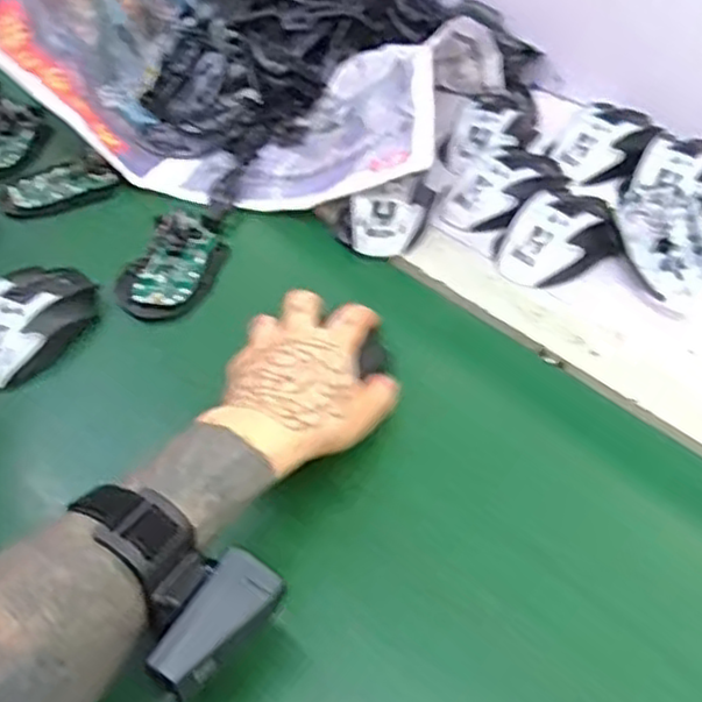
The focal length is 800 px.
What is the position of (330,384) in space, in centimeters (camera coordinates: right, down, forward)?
(-1.2, 2.0, 45.9)

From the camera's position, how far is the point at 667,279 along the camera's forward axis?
0.585 meters

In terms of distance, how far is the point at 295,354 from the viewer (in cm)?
47.2

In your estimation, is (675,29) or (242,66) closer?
(675,29)

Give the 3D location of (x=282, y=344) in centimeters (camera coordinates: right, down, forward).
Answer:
(-4.1, -0.4, 48.0)

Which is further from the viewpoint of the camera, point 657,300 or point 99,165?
point 99,165

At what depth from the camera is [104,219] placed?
28.30 inches

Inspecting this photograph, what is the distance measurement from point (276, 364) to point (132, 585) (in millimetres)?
156

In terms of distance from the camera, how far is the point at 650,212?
62.1 centimetres

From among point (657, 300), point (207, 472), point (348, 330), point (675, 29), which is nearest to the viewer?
point (207, 472)

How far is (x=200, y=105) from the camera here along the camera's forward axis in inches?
31.15

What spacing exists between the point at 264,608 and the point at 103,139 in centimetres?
53.9

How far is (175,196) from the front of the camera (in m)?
0.729

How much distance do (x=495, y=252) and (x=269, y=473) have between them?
1.001 feet

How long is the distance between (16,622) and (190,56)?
661 mm

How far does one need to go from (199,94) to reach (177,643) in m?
0.587

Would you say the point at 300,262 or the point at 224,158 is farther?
the point at 224,158

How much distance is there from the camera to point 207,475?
0.394 metres

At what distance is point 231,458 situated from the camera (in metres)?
0.403

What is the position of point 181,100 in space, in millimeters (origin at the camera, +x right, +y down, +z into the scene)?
(-166, -243, 791)

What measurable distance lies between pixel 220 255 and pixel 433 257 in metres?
0.175

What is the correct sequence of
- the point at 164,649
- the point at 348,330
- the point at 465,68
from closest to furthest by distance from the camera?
1. the point at 164,649
2. the point at 348,330
3. the point at 465,68

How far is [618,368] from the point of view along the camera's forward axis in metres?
0.544
